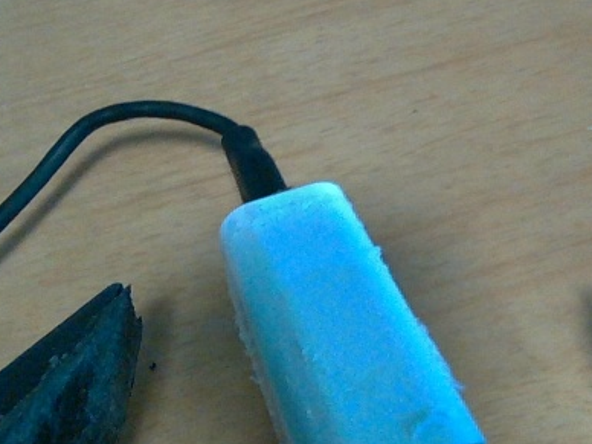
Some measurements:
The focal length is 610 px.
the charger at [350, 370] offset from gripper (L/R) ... left 4 millimetres
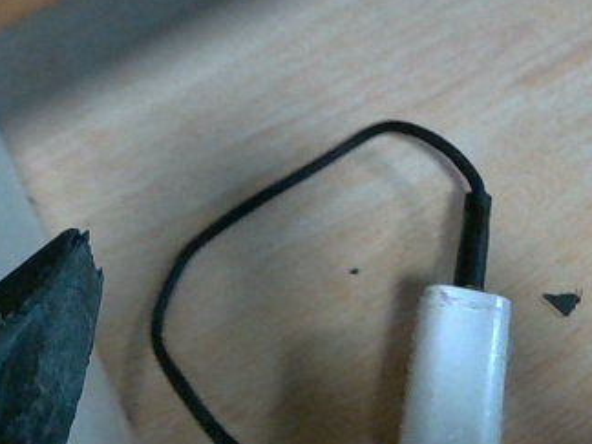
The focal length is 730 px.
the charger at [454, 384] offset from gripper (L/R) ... right 26 millimetres
